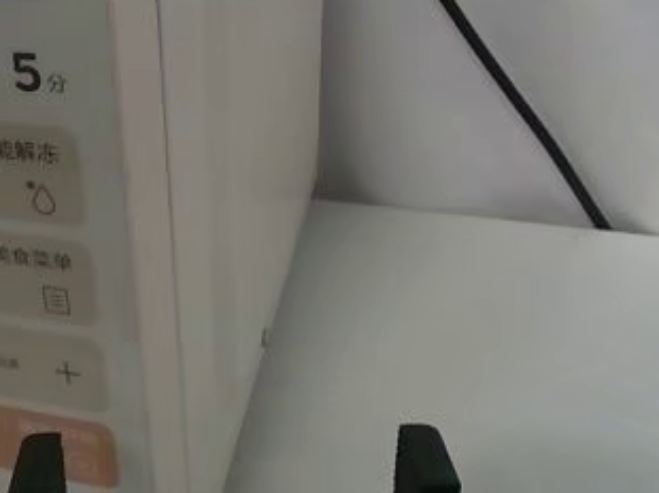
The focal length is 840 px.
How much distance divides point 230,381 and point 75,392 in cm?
8.8

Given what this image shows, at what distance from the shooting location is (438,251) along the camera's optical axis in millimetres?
457

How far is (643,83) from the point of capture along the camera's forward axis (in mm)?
428

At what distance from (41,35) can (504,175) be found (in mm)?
356

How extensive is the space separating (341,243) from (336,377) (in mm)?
107

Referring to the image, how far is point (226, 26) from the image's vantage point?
0.714 ft

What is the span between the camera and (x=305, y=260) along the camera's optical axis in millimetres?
444

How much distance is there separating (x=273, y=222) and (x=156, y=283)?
0.516 feet

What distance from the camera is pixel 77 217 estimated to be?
0.171 meters

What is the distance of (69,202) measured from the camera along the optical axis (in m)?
0.169

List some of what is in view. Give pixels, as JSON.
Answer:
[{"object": "black power cord", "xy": [475, 45]}]

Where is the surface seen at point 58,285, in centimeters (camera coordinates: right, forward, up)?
(-6.0, 18.1, -0.9)

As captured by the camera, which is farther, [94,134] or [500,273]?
[500,273]

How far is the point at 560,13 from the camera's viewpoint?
1.362 ft

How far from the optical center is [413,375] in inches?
14.74

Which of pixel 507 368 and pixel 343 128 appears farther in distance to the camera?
pixel 343 128

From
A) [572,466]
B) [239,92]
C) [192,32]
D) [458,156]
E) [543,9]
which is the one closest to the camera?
[192,32]

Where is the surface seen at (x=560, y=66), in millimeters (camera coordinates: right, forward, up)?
(113, 431, 90)
